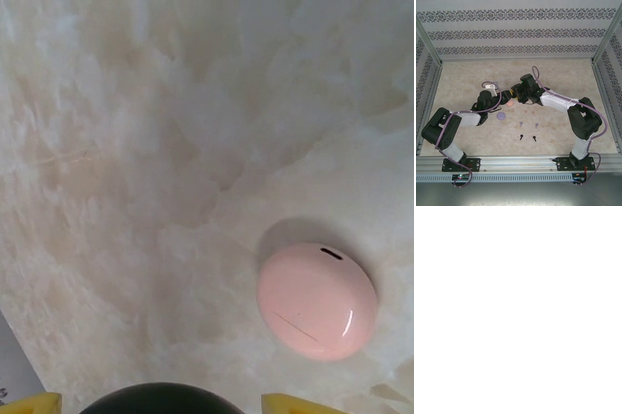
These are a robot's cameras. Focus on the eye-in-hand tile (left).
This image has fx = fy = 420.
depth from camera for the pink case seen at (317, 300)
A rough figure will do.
About 0.16 metres
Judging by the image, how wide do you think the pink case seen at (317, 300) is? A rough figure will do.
About 0.05 metres
